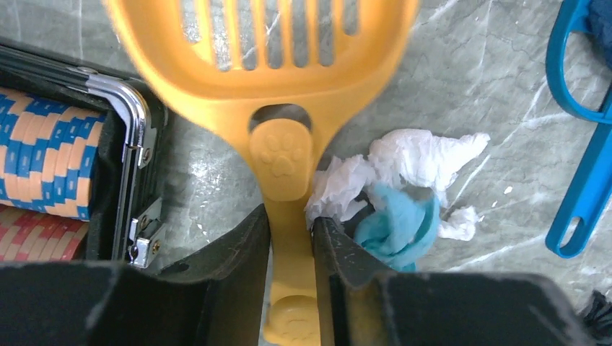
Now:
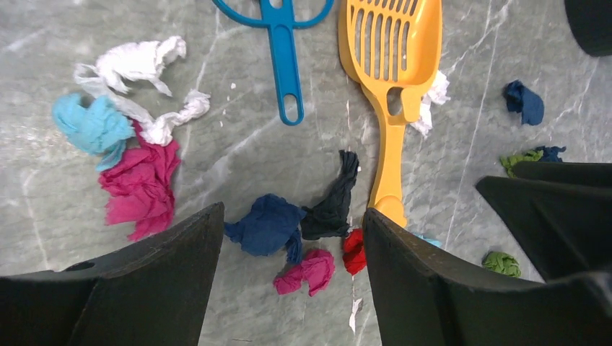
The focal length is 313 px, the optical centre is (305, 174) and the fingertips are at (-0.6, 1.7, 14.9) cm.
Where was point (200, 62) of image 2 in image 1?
[485, 154]
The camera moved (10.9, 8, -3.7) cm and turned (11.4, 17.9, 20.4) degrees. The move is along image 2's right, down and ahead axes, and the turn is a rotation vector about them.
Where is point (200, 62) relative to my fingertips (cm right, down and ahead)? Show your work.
In image 1: (485, 154)
Lens distortion: small
Without the rotation = (485, 154) rotated by (-11.4, -17.9, -20.4) degrees = (367, 176)
Parallax in x = 367 - 200 = 167 px
Pixels from centre = 367 - 305 = 62 px
Depth = (focal length · move right - pixels from centre · move ahead) / parallax = (313 · 10.9 - 62 · (-3.7)) / 167 = (3411.7 - (-229.4)) / 167 = 3641.1 / 167 = 21.8 cm
Right of the camera = (x - centre x) · depth / focal length = (200 - 305) · 21.8 / 313 = -7.3 cm
Down from the camera = (y - centre y) · depth / focal length = (62 - 174) · 21.8 / 313 = -7.8 cm
Offset = (right, down, depth) - fingertips = (-7.3, -7.8, 21.8) - (-0.6, 1.7, 14.9) = (-6.7, -9.5, 6.9) cm
Between the fingers? no
